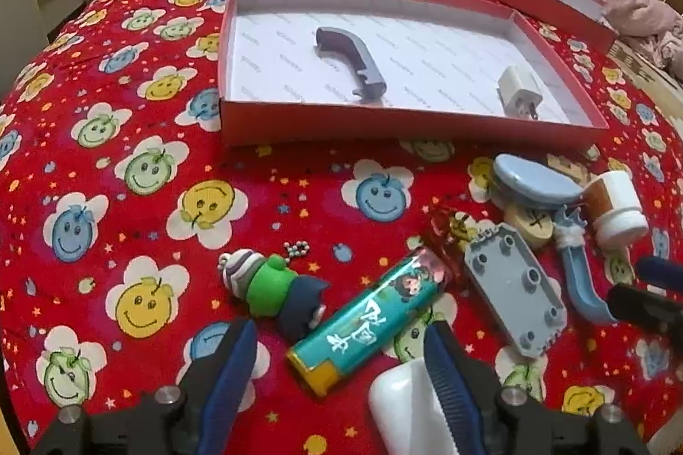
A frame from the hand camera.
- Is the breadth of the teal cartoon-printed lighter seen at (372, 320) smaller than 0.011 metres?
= no
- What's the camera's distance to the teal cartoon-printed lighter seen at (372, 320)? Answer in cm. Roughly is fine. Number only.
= 14
